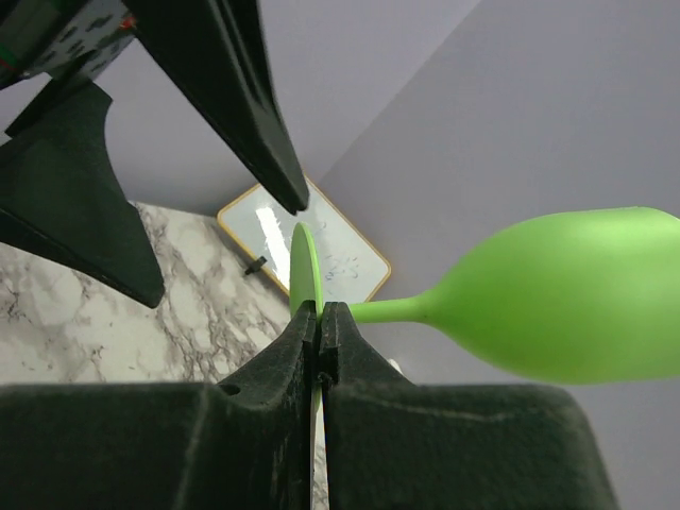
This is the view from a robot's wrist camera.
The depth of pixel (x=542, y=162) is 71.0 cm.
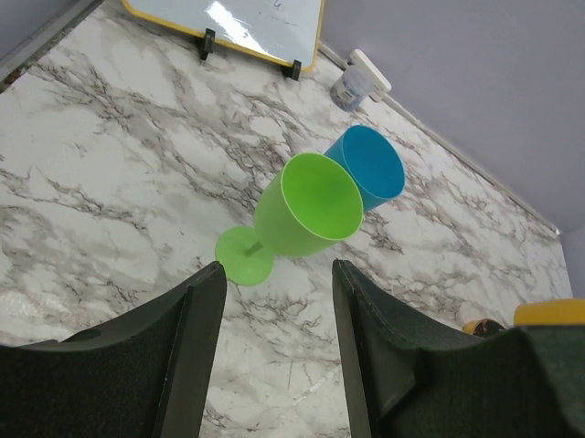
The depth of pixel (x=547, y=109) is 71.4 cm.
